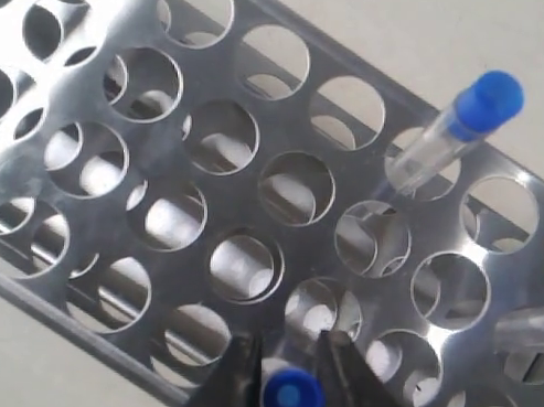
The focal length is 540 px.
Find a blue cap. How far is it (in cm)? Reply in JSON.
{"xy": [494, 99], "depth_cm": 12.1}
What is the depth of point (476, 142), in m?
0.133
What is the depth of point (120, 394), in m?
0.226
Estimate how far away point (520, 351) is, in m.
0.152
